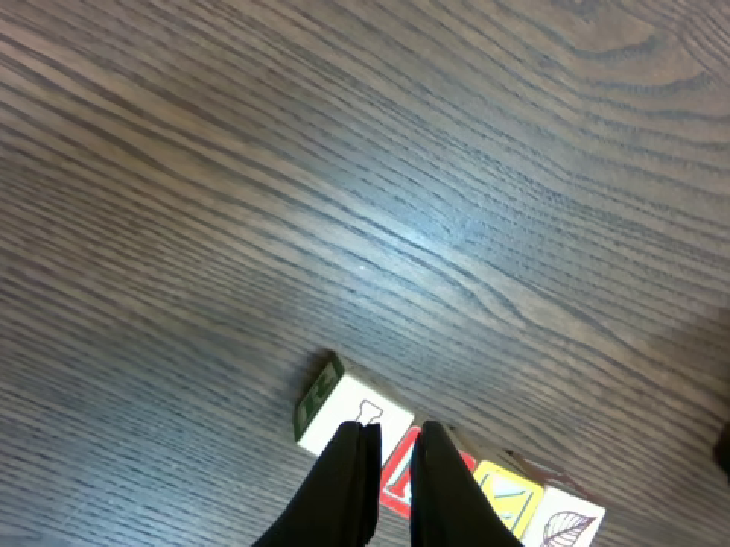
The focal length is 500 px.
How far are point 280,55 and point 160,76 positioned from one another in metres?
0.043

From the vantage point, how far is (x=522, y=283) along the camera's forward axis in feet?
0.673

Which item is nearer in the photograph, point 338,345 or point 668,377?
point 338,345

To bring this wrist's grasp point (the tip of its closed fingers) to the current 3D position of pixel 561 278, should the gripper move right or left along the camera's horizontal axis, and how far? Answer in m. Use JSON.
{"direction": "right", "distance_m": 0.082}

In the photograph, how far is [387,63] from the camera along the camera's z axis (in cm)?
18.8

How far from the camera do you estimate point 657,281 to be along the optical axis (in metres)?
0.217

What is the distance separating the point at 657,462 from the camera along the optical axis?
0.225 meters

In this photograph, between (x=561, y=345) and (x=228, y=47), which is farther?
(x=561, y=345)

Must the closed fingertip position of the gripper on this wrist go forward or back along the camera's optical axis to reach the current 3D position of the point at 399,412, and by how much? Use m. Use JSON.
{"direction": "forward", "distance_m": 0.073}

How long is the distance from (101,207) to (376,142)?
10.1cm

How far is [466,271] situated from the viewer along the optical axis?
20.0cm

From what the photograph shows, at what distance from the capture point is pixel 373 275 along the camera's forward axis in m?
0.194

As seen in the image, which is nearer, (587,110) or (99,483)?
(99,483)

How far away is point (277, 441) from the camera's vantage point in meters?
0.193

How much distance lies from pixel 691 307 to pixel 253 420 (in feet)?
0.655

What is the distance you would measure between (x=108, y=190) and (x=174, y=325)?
0.052 metres

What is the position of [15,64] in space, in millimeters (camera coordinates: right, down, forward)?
(-116, -69, 166)

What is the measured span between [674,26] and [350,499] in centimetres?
23.9

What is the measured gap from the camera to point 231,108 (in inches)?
7.06

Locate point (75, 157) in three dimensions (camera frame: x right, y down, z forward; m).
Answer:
(-0.099, -0.040, 0.172)

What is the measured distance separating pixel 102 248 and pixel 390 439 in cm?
12.0

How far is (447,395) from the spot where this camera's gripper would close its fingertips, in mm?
114

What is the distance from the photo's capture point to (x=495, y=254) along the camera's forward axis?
0.202 m

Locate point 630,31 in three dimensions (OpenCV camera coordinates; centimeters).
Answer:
(11.2, -10.3, 20.4)

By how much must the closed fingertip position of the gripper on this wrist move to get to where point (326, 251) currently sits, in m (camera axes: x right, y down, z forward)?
(-0.017, -0.042, 0.095)
